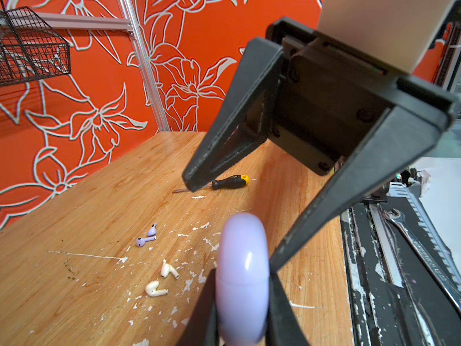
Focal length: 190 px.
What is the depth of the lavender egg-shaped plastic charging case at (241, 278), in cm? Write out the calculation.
Actual size ≈ 1.9 cm
Opposite edges: (216, 278), (268, 280)
Apparent size = √((268 - 216)² + (280 - 278)²) = 52 px
Depth = focal length × actual size / apparent size = 190 × 1.9 / 52 = 6.9 cm
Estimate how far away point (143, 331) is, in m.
0.24
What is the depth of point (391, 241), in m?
0.29
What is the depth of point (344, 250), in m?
0.30
